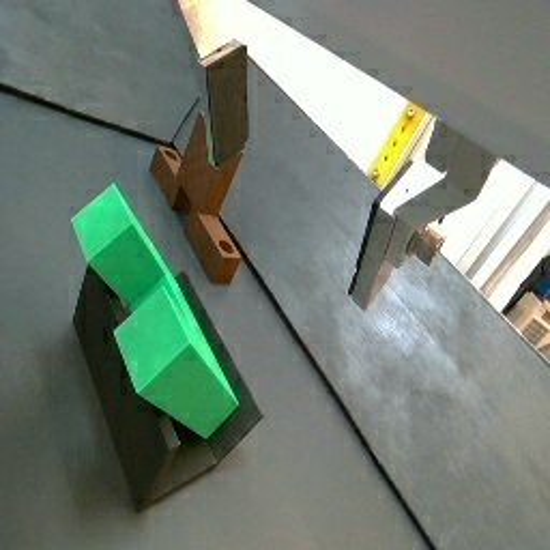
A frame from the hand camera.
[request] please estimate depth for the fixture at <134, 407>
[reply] 0.193 meters, roughly.
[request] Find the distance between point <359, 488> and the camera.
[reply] 0.310 meters from the camera.
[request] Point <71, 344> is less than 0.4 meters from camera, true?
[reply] Yep.
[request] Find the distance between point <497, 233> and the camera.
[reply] That's 0.440 meters.
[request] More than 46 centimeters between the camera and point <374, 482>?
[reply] Nope.
